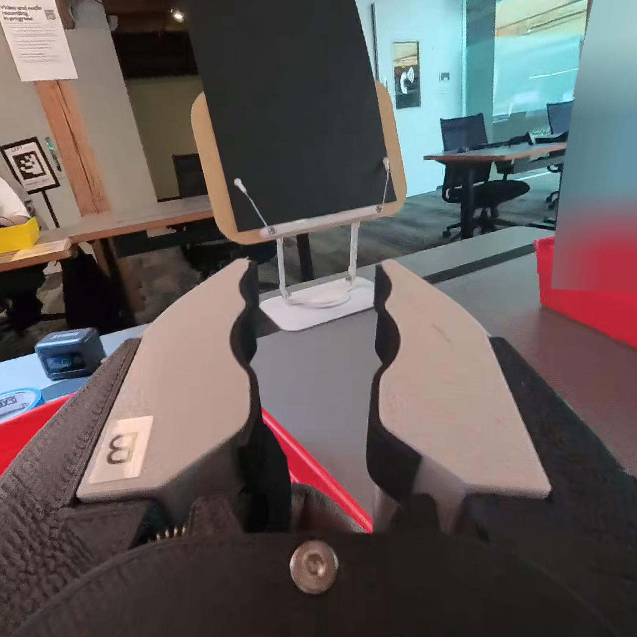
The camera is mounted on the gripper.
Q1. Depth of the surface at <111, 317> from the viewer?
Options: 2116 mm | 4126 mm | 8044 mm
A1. 2116 mm

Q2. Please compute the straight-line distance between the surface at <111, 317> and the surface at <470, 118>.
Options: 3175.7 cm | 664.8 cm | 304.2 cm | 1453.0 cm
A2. 304.2 cm

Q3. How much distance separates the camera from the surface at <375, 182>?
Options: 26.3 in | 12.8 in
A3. 26.3 in

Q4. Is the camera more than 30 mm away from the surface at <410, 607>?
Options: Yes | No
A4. Yes

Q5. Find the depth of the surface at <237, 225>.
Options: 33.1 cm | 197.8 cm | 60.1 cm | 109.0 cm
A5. 60.1 cm

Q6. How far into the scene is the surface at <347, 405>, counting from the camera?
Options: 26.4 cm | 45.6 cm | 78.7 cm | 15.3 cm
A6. 45.6 cm

